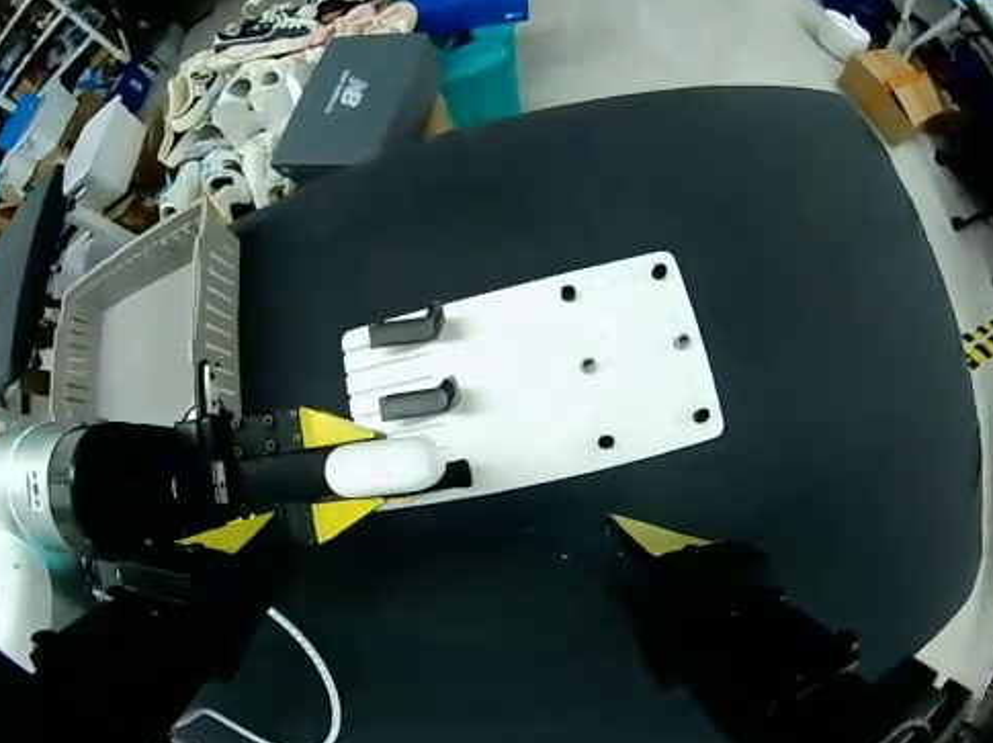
(1) The basket or the board: which one is farther away from the camera?
Solution: The basket.
(2) What is the true 3D distance from the basket at x=160, y=318 to the board at x=547, y=373?
Solution: 48 centimetres.
(3) Before the grasp: does the case fit within a 0.93 centimetres grip aperture?
Solution: No.
